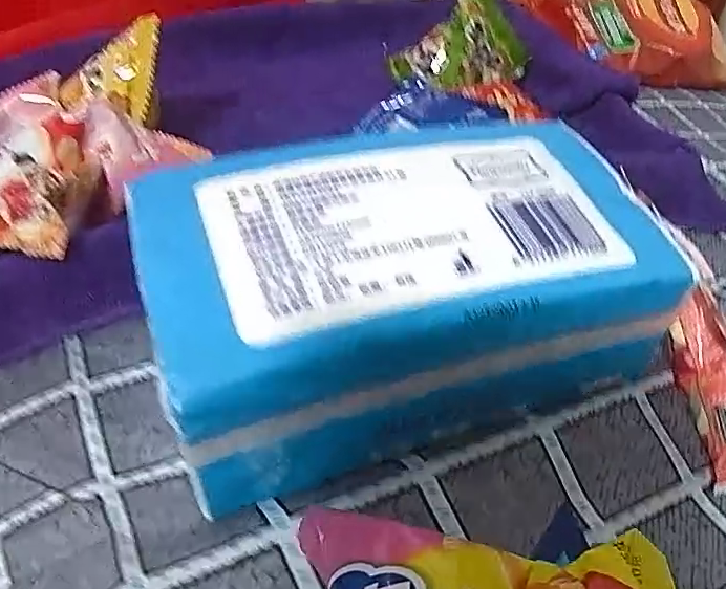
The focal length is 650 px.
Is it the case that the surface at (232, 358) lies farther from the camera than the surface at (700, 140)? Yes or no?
No
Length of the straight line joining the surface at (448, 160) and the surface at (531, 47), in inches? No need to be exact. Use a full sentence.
Going straight from the surface at (448, 160) to the surface at (531, 47) covers 8 in.
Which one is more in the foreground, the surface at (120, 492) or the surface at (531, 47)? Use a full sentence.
In this photo, of the surface at (120, 492) and the surface at (531, 47), the one closer to the camera is the surface at (120, 492).
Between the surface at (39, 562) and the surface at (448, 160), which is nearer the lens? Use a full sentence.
Of the surface at (448, 160) and the surface at (39, 562), the lower depth value goes to the surface at (39, 562).
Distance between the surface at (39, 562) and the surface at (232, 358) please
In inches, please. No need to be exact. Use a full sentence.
Measured point to point, the surface at (39, 562) and the surface at (232, 358) are 3 in apart.
